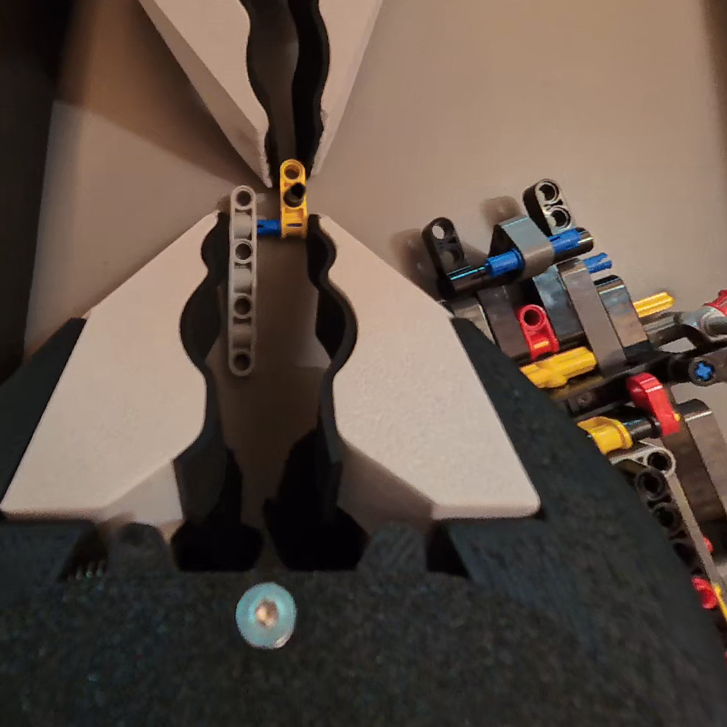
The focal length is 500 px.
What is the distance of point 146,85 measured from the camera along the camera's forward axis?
0.135m

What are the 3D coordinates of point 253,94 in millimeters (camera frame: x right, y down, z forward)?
(-28, -68, 113)

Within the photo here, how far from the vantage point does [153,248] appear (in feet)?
0.459

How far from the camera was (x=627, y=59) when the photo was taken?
165 mm

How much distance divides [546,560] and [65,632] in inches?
2.07

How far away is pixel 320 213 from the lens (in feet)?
0.490

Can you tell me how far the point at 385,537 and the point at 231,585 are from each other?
1.9cm

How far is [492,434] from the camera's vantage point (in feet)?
0.262

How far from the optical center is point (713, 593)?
13.6 cm

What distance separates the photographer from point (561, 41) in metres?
0.161

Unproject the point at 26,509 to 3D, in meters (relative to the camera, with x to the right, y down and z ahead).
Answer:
(-0.043, 0.018, 0.061)

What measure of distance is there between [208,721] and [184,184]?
0.133 meters

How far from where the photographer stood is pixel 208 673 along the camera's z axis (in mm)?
50

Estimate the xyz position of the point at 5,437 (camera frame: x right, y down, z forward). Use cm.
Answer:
(-5.2, 1.0, 6.7)

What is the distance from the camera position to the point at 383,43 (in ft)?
0.491
